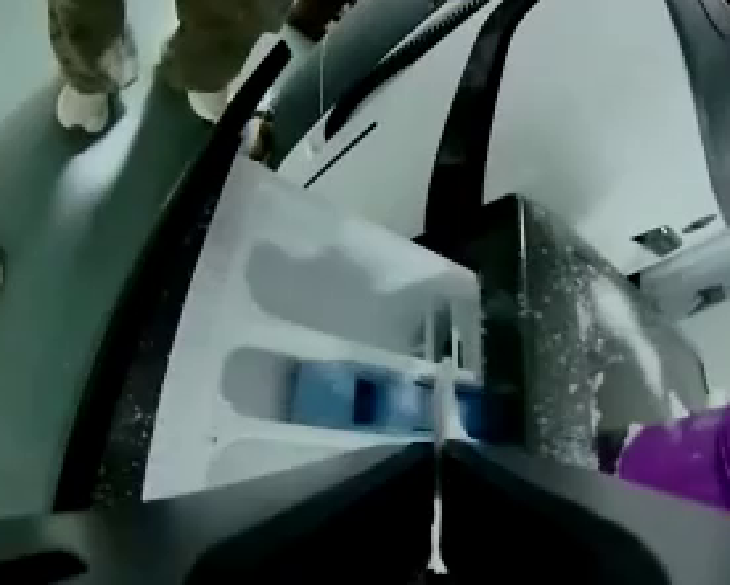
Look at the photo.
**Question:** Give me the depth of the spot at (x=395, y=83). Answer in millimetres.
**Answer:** 552 millimetres

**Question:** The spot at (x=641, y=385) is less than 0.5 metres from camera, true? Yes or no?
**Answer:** yes

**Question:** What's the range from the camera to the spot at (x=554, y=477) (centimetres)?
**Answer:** 7.8 centimetres

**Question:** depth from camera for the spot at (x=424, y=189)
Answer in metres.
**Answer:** 0.521 metres

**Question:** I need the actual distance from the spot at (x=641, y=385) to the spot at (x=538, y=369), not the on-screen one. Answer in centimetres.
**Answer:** 17.0 centimetres

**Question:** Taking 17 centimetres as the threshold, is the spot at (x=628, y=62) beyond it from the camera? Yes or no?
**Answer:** yes

